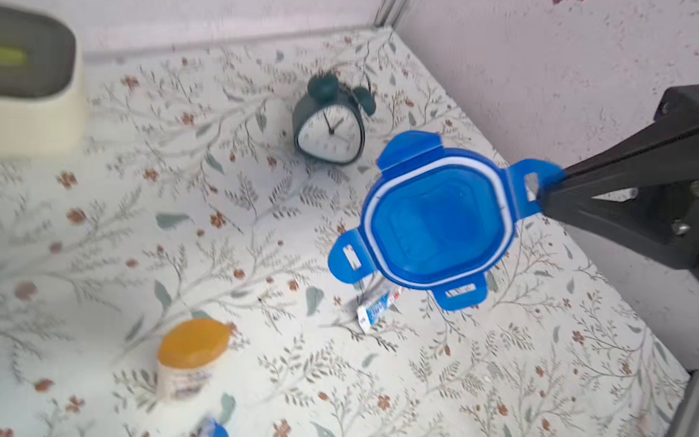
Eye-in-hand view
- How far does the spot at (359,335) lie from the point of view of this shot?
- 40.0 cm
- How far away does the spot at (200,231) sit from the point where this was shot?
- 39.1 cm
- In this photo, does the spot at (526,38) lie less than 30 cm from the point the shot was taken from?
- nope
- How far into the scene is the spot at (272,324), counting from the camera?
- 36.9 cm
- Distance of the spot at (221,385) from the lens?
- 32.3 cm
- depth from camera for the spot at (92,170)
- 37.7 cm
- Check whether the distance from the camera to the spot at (280,382) is below 80 cm.
- yep
